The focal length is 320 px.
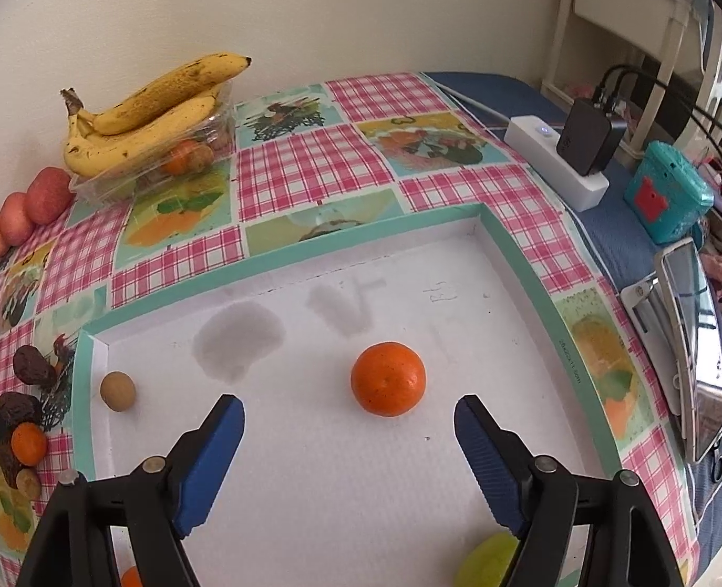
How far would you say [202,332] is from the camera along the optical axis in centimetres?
18.3

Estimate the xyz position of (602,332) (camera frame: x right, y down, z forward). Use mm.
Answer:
(170, 24, 179)

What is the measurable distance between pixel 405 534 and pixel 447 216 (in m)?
0.183

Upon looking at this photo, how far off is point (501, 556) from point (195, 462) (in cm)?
13.0

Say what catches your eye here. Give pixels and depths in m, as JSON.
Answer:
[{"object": "white tray", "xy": [516, 257], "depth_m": 0.177}, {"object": "orange", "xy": [388, 378], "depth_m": 0.139}]

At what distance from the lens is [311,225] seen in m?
0.220

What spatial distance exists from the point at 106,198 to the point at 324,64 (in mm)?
309

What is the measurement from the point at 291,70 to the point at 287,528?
1.516ft

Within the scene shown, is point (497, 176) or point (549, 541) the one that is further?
point (497, 176)

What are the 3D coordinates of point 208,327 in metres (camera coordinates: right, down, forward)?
(-0.095, 0.020, 0.185)

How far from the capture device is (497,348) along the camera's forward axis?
174 mm

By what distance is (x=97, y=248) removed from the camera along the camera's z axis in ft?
0.740

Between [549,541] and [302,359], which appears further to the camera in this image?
[302,359]

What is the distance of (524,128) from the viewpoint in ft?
0.846

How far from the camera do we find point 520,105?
1.111 ft

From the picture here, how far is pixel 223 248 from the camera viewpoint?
0.213 meters

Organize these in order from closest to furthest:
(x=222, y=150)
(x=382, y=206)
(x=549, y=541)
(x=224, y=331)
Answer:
(x=549, y=541), (x=224, y=331), (x=382, y=206), (x=222, y=150)

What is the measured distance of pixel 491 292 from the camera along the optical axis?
0.192m
